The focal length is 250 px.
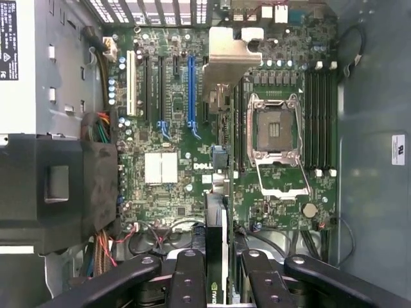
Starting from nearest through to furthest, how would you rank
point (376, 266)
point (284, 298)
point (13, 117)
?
point (284, 298) → point (13, 117) → point (376, 266)

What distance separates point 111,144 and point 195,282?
26.3 cm

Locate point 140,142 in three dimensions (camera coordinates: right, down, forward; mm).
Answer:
(-90, -21, 351)

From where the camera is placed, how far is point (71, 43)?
26.6 centimetres

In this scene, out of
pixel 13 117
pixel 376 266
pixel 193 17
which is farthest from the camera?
pixel 193 17

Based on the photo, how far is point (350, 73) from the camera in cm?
33.3

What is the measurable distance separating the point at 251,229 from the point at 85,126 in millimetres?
251

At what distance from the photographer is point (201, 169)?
1.163 feet

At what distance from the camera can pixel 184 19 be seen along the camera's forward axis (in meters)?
0.33

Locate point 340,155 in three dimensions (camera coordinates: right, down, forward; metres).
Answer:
(0.190, -0.002, 0.353)

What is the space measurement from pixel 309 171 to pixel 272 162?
0.190 ft

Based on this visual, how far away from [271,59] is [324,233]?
0.27 m

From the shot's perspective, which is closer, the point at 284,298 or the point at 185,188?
the point at 284,298

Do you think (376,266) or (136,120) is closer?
(376,266)

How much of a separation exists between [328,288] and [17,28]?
272 millimetres

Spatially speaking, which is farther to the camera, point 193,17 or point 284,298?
point 193,17

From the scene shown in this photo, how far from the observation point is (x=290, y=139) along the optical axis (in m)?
0.35

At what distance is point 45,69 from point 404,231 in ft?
1.18

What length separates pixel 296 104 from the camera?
1.161ft

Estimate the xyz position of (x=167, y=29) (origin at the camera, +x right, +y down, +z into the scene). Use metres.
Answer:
(-0.053, -0.178, 0.351)

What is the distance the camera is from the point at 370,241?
0.29m

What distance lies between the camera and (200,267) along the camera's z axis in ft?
0.31

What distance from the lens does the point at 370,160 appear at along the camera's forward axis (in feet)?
0.95
